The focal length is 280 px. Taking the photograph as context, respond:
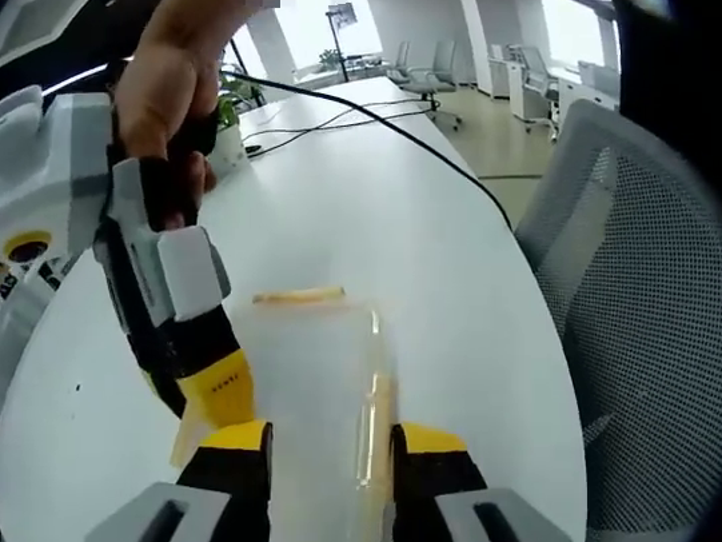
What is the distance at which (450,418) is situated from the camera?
169mm

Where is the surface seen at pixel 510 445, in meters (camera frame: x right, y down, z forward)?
(0.105, 0.113, 0.145)

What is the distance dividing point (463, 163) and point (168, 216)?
441mm

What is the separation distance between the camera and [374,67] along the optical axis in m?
2.072

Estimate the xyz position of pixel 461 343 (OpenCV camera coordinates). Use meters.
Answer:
(0.080, 0.056, 0.209)

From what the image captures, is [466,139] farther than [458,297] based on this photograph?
Yes

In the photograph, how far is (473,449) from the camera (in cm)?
15.0

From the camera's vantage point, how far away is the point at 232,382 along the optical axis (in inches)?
3.63

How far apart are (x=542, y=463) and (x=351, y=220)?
32.4 centimetres

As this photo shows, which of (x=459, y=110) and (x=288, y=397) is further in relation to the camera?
(x=459, y=110)

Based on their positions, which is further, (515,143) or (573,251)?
(515,143)

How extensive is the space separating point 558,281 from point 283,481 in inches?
11.76

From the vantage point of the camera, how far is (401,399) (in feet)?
0.611

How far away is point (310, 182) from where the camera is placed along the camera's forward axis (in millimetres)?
460

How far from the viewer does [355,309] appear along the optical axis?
252 mm

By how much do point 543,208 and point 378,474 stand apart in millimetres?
280

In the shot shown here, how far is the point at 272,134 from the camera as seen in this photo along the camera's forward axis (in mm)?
802

